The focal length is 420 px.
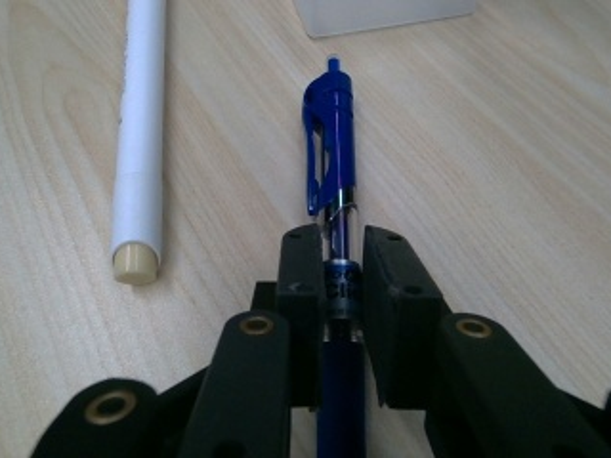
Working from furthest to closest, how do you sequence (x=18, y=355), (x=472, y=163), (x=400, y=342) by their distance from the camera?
1. (x=472, y=163)
2. (x=18, y=355)
3. (x=400, y=342)

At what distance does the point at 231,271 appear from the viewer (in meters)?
0.115

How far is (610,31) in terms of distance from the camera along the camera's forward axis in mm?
167

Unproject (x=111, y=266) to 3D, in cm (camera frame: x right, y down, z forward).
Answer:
(-5.4, 1.0, 11.4)

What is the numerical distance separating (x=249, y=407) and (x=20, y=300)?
0.294 feet

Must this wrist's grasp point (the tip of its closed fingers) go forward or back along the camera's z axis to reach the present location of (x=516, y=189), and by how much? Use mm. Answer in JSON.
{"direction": "forward", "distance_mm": 19}

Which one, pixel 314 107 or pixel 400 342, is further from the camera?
pixel 314 107

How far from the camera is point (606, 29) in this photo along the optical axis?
0.167 metres

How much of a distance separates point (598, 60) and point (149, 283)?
180 mm

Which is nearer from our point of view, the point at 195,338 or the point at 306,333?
the point at 306,333

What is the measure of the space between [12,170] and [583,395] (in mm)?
173

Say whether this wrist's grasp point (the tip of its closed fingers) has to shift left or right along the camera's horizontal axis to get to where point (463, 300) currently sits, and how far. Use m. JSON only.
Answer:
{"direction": "right", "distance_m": 0.037}

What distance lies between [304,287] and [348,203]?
0.101ft

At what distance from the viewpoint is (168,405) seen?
0.060 meters

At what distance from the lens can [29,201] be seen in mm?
120

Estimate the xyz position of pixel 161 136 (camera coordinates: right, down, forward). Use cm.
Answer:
(-4.4, -2.8, 12.5)

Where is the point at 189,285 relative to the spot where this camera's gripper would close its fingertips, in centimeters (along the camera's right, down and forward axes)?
(-3.9, 0.9, 0.0)

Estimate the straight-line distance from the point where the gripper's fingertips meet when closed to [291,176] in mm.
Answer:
30

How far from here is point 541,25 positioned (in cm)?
16.6

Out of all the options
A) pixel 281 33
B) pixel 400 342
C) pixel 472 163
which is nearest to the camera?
pixel 400 342

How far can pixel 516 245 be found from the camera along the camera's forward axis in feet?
0.406

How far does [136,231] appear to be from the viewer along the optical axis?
0.353 feet

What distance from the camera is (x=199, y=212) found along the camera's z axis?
0.122 meters

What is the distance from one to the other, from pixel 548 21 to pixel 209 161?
5.79 inches

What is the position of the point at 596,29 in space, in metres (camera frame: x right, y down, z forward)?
(0.117, -0.080, 0.167)

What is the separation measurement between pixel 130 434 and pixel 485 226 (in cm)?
11.0

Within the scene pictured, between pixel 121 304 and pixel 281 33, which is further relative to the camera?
pixel 281 33
